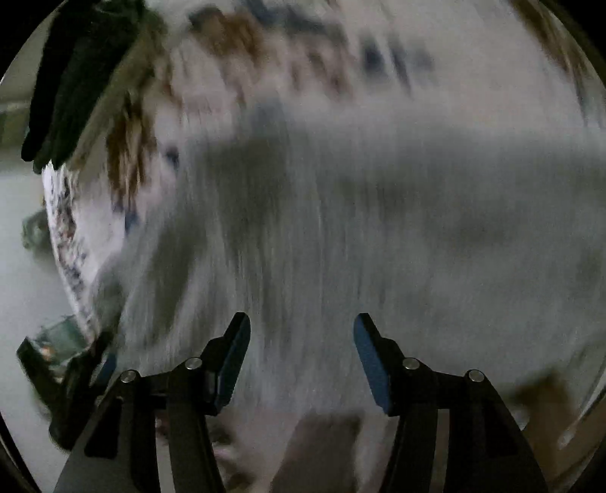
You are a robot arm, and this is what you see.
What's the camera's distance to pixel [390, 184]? 19.8 cm.
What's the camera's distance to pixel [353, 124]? 19.0 cm.
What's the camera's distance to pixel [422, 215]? 19.3 cm.
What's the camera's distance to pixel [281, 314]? 26.0 cm.
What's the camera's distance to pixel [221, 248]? 25.2 cm.
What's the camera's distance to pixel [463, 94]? 14.2 cm.
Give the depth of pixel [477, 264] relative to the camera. 18.3 cm.
